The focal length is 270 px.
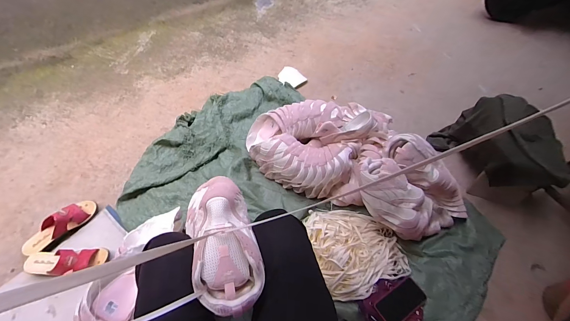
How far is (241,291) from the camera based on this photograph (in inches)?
18.47

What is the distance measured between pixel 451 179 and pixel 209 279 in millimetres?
888

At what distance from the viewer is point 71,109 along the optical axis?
4.223 feet

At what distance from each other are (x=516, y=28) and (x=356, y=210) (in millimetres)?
1894

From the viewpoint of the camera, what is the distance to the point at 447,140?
1346 mm

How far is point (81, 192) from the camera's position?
1.03 meters

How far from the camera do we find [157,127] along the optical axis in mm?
1251

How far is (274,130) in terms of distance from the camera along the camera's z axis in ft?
3.78

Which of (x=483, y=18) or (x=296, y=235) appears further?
(x=483, y=18)

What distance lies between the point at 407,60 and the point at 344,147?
1091 millimetres

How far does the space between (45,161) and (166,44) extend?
918 millimetres

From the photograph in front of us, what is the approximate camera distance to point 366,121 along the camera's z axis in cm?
102.0

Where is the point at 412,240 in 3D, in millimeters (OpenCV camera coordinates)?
(459, 289, 986)

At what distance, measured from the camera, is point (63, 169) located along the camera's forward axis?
107.7 cm

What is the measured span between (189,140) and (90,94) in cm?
65.3

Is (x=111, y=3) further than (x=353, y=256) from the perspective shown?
Yes

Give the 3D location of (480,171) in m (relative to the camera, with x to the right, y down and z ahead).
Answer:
(0.785, 0.044, 1.107)

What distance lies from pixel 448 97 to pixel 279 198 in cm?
109.4

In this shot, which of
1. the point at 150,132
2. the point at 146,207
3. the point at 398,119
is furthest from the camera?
the point at 398,119

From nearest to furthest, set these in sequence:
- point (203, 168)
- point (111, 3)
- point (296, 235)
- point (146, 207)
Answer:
point (296, 235), point (146, 207), point (203, 168), point (111, 3)

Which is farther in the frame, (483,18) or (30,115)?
(483,18)

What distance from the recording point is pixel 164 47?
5.304 feet

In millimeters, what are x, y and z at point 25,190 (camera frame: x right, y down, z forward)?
(-971, 111, 1014)
